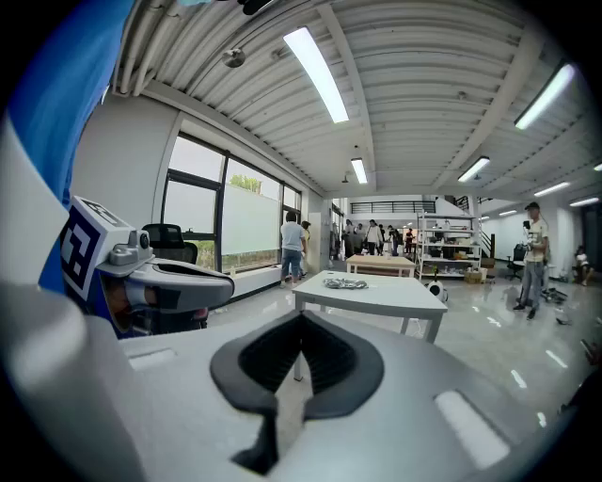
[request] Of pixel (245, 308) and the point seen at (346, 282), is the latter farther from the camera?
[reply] no
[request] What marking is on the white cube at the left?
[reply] It has a dark blue and white blocky square pattern, like a printed tracking marker.
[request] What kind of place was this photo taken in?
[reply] It was taken in a large indoor room with a shiny floor, tables and a row of windows.
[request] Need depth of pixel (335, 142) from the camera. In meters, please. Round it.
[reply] ~2.3 metres
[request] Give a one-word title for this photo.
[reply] Workshop
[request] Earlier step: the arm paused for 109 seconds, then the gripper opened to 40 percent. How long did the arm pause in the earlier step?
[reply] The arm paused for 109 seconds.
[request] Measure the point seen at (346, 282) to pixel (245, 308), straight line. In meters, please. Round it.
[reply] ~1.8 metres
